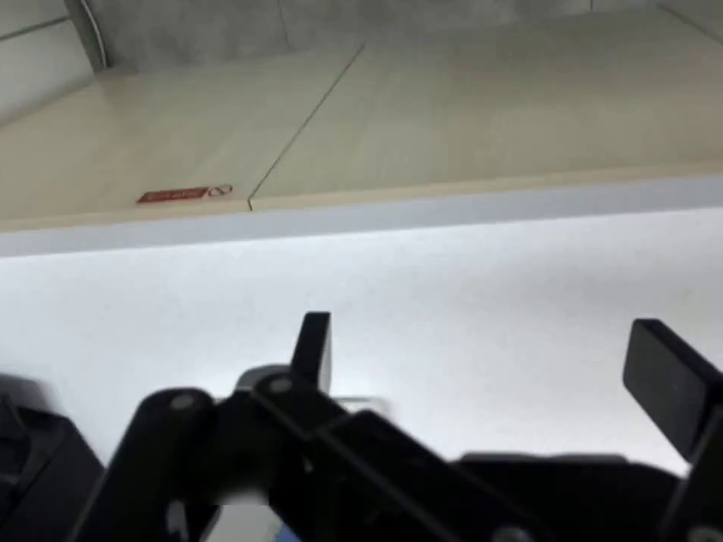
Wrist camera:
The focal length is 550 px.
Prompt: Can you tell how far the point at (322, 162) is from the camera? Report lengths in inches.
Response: 20.9

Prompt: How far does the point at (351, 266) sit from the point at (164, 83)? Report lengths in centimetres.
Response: 80.7

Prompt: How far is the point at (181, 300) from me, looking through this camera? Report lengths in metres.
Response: 0.429

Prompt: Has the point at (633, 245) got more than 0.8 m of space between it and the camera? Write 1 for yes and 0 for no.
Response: 0

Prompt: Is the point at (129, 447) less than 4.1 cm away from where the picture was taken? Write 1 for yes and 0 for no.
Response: 0

